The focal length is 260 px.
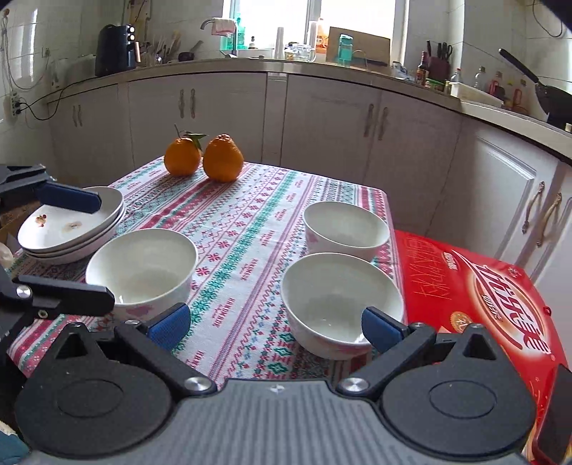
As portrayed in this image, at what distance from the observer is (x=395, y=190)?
108.9cm

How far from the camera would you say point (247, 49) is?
127.3 cm

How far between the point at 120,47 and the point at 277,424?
165.0cm

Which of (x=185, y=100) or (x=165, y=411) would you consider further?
(x=185, y=100)

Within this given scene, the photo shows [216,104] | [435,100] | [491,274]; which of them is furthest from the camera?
[216,104]

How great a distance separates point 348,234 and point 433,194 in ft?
3.123

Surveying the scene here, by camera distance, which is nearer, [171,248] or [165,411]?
[165,411]

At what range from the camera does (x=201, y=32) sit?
1.206 metres

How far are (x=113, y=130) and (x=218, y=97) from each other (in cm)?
68.4

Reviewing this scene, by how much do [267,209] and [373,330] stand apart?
336 millimetres

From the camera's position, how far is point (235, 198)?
45.8cm

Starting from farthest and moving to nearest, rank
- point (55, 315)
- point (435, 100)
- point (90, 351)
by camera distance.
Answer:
point (435, 100)
point (55, 315)
point (90, 351)

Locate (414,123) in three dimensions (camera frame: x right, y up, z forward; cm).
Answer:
(56.2, 49.7, 90.3)

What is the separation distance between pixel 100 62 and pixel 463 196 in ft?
6.170

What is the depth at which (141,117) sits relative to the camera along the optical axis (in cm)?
112.3

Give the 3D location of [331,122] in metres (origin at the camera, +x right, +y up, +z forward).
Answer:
(0.224, 0.503, 0.992)

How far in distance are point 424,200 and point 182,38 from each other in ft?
5.555

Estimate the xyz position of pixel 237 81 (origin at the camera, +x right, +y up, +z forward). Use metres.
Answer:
(-0.165, 0.693, 0.961)

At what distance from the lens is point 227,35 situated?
3.671 ft

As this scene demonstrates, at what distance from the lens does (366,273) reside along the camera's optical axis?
252 millimetres

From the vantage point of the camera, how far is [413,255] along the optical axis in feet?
1.239

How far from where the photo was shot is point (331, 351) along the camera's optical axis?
0.189m

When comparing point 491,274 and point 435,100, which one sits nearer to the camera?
point 491,274
